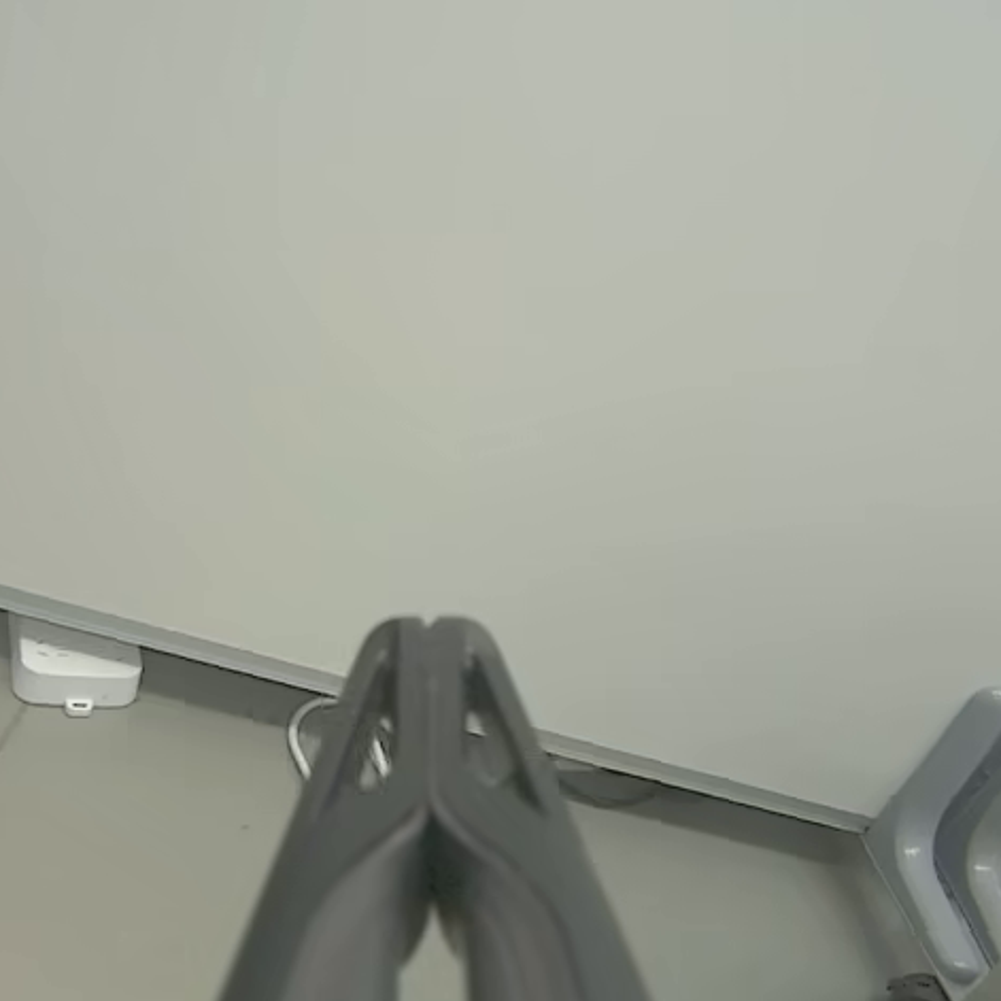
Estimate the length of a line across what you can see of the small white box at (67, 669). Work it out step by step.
Actual size ≈ 9.6 cm
Endpoints: (14, 656), (137, 688)
Apparent size = sqrt((137 - 14)^2 + (688 - 656)^2) = 127 px
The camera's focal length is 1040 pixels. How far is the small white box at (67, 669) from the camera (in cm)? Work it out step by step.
Distance = focal length * actual size / apparent size = 1040 * 9.6 / 127 = 78.6 cm
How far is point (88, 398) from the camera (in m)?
0.698
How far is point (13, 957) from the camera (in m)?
0.623
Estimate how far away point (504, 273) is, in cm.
66.3
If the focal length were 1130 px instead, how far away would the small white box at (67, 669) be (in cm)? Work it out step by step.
Distance = focal length * actual size / apparent size = 1130 * 9.6 / 127 = 85.4 cm
